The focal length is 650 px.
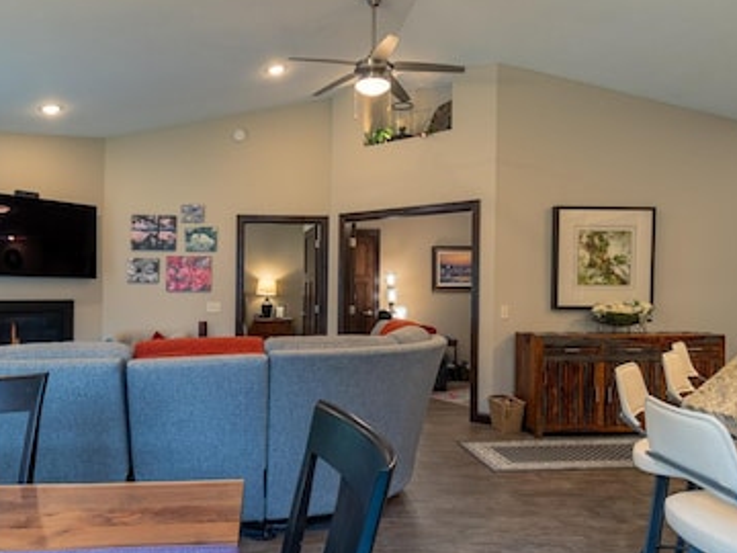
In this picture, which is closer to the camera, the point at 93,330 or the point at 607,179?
the point at 607,179

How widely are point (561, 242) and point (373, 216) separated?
204 centimetres

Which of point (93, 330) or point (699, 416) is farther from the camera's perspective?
point (93, 330)

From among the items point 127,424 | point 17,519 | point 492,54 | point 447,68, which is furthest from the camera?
point 492,54

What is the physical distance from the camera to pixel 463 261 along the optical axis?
9.14 metres

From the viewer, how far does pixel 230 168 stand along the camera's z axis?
23.9 feet

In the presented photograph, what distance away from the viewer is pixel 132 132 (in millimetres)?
7204

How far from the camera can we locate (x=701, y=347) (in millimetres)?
5338

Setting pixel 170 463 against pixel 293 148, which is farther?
pixel 293 148

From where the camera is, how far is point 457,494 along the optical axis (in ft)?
12.3

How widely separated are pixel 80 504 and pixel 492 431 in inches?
180

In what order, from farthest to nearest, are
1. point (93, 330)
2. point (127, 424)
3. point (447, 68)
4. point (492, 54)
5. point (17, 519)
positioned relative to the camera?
point (93, 330) > point (492, 54) > point (447, 68) > point (127, 424) > point (17, 519)

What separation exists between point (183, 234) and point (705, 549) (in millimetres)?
6513

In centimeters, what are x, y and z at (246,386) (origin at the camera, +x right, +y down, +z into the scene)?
(-55, 51, 304)

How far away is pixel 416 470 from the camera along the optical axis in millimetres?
4316

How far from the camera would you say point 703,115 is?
19.5 ft

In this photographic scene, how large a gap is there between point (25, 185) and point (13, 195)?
26cm

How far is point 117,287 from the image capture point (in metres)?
7.19

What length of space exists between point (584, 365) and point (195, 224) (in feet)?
14.2

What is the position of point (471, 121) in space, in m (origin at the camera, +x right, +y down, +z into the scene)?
(0.98, -1.42, 6.04)

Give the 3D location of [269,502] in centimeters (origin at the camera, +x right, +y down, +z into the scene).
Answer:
(-46, 108, 311)

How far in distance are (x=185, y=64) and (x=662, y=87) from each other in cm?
408

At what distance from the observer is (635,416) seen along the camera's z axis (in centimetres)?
245
